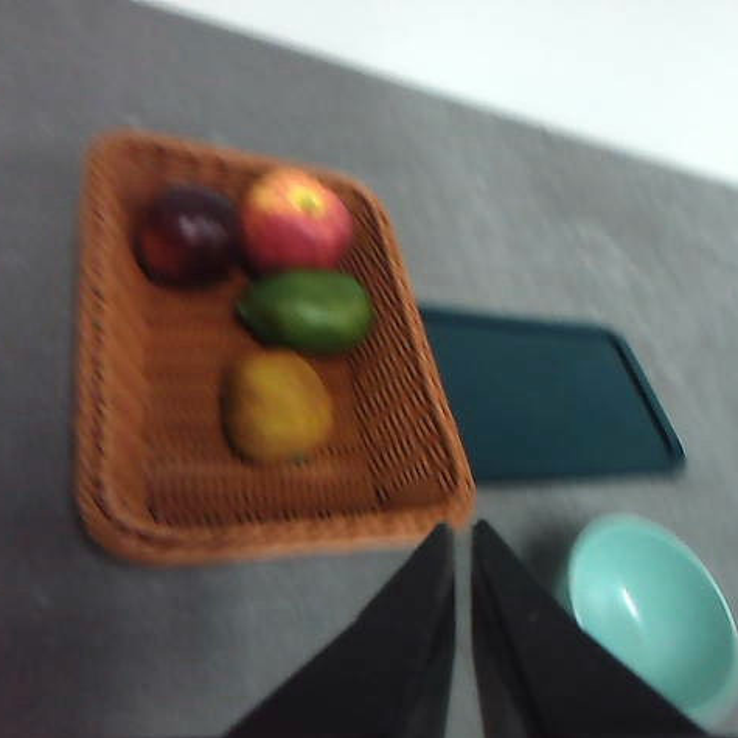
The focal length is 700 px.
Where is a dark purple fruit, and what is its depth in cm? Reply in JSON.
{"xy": [185, 236], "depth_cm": 41.3}
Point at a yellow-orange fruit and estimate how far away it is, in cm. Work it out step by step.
Position in the image: (277, 404)
Endpoints: (279, 350), (279, 463)
Size in pixels = 463 − 350 = 113 px
True size ≈ 6.6 cm
Depth = focal length × true size ÷ size in pixels = 700 × 6.6 ÷ 113 = 40.9 cm
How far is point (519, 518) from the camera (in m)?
0.48
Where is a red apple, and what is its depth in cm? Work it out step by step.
Position in the image: (294, 222)
Endpoints: (241, 219), (351, 219)
Size in pixels = 351 − 241 = 110 px
True size ≈ 7.0 cm
Depth = focal length × true size ÷ size in pixels = 700 × 7.0 ÷ 110 = 44.5 cm
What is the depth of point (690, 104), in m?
0.95
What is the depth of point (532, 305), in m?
0.65
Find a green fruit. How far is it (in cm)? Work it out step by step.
Position in the image: (308, 308)
Endpoints: (238, 313), (373, 313)
Size in pixels = 373 − 238 = 135 px
True size ≈ 8.3 cm
Depth = focal length × true size ÷ size in pixels = 700 × 8.3 ÷ 135 = 43.0 cm
